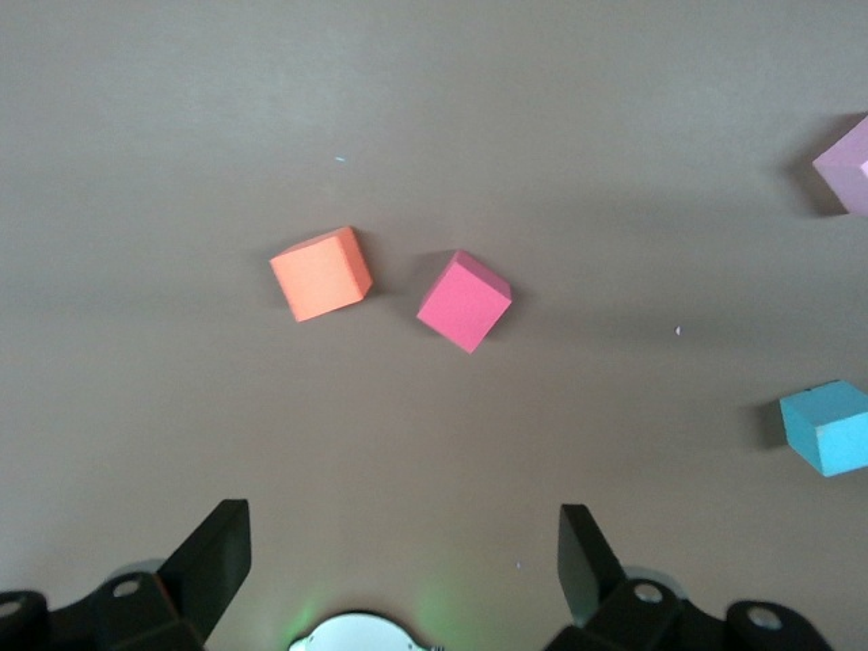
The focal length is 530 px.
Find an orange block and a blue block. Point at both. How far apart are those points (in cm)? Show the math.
Orange block: pixel (323, 277), depth ≈ 45.2 cm
Blue block: pixel (823, 417), depth ≈ 49.6 cm
Difference across the image ≈ 48.3 cm
Depth difference = 49.6 - 45.2 = 4.4 cm
Distance = √(difference across the image² + depth difference²) = √(48.3² + 4.4²) = 48.5 cm
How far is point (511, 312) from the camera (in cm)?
52.0
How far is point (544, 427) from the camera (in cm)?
56.3
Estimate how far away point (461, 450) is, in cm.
57.5
